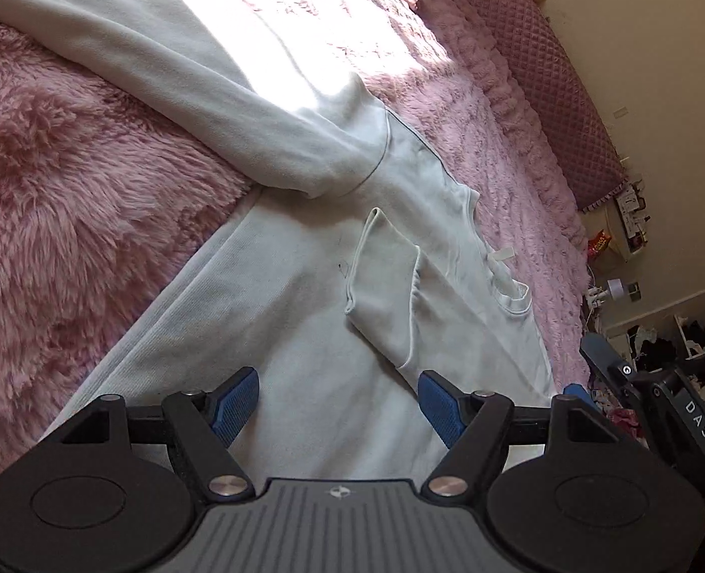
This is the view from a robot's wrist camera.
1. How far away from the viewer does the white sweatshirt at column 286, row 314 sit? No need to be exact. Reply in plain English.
That's 173 millimeters.
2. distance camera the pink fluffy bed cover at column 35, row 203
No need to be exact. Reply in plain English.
Somewhere near 95 millimeters.
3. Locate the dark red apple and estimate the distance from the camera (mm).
I can't see the dark red apple here.
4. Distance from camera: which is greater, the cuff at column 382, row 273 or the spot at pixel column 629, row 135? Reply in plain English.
Farther: the spot at pixel column 629, row 135
